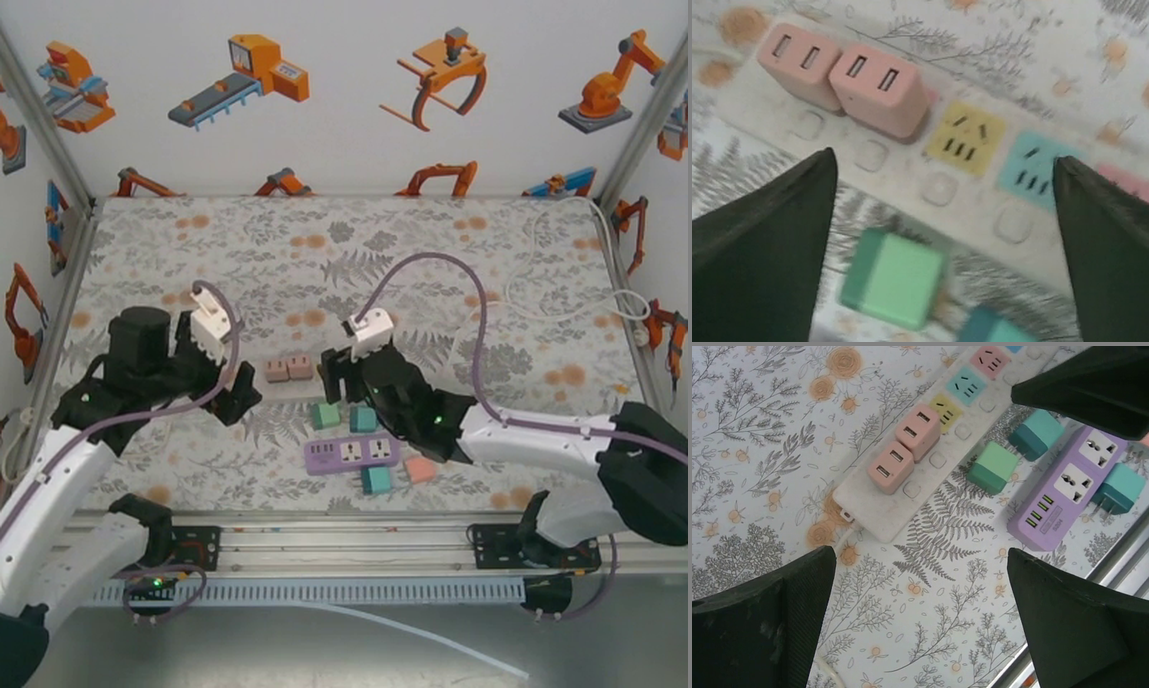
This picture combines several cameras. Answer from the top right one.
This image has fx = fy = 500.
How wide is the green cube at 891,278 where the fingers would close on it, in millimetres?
46

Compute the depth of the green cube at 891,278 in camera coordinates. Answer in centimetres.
24.7

